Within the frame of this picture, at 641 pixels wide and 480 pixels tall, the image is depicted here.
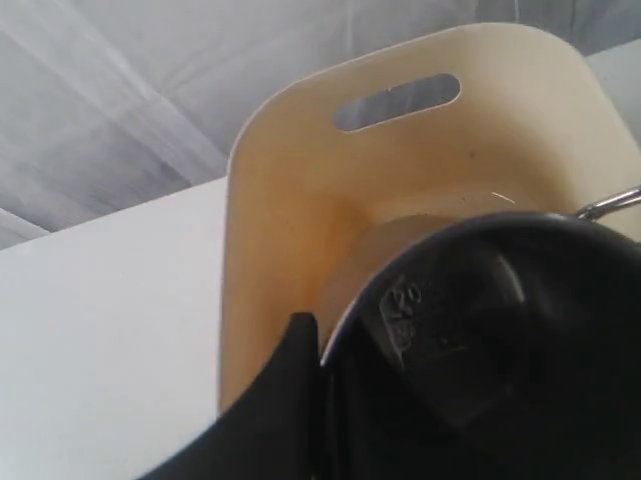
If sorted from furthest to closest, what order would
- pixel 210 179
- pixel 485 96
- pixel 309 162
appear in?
pixel 210 179, pixel 309 162, pixel 485 96

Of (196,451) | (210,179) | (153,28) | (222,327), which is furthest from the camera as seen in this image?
(210,179)

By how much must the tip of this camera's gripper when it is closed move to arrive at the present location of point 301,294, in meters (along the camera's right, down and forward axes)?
(-0.012, 0.013, 0.165)

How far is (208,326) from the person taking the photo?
385mm

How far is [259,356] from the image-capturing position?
22.6 cm

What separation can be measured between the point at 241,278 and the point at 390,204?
16.1 cm

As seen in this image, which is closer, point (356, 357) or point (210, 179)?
point (356, 357)

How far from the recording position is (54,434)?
387mm

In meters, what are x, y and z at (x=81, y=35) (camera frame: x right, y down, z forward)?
(-0.190, -0.146, 0.399)

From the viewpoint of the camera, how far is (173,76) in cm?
44.1

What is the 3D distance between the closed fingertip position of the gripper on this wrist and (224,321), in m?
0.102

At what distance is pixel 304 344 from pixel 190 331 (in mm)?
314

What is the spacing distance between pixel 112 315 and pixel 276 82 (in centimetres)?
25.2

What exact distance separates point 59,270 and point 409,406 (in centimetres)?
47.4

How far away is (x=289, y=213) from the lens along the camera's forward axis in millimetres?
299

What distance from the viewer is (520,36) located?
23.3cm

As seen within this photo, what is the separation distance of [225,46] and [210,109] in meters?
0.076

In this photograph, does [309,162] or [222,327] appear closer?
[222,327]

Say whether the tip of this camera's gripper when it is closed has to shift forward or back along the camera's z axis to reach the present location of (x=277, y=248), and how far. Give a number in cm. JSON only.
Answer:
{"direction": "forward", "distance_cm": 15.4}

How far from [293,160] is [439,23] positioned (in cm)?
21.5

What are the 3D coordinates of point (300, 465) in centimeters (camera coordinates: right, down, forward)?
(-0.2, 3.1, 6.2)

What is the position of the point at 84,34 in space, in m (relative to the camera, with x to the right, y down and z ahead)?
(-0.187, -0.147, 0.398)

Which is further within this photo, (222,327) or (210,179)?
(210,179)

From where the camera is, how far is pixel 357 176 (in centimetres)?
33.7

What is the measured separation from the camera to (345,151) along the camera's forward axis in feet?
1.034

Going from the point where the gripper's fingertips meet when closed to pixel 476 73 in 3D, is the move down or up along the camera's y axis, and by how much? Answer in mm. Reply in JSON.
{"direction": "up", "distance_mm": 107}

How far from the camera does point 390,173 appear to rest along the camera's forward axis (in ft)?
1.114
